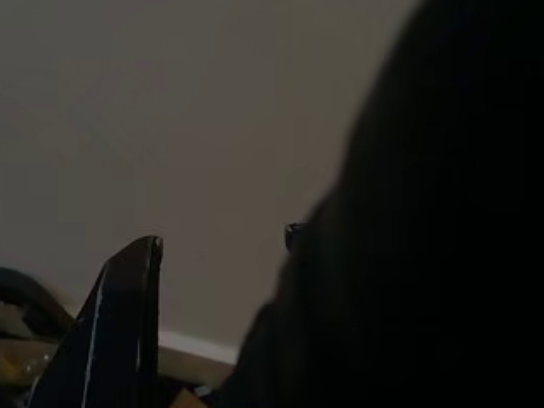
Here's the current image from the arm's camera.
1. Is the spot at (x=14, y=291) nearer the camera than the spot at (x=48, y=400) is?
no
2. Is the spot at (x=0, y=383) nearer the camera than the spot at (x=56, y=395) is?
no
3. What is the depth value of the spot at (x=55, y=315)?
54.1 cm
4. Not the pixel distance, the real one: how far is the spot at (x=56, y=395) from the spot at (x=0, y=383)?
55.5 cm
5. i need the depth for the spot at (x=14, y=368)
56.7 cm
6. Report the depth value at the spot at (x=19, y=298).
52.2 cm
